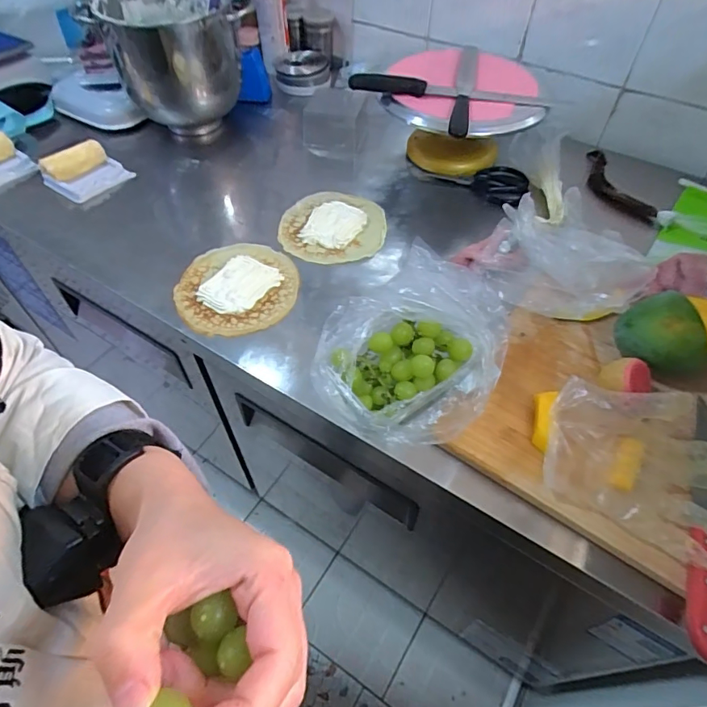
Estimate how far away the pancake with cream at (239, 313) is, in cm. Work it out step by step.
Edge pixels: (173, 289), (299, 289)
Actual span ≈ 18.3 cm
Span in the image = 299 - 173 = 126 px
Focal length ≈ 480 px
Distance = focal length · actual span / span in the image = 480 · 18.3 / 126 = 69.7 cm
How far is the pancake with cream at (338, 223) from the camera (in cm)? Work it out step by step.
Edge pixels: (277, 228), (386, 228)
Actual span ≈ 17.9 cm
Span in the image = 386 - 277 = 109 px
Distance = focal length · actual span / span in the image = 480 · 17.9 / 109 = 78.8 cm
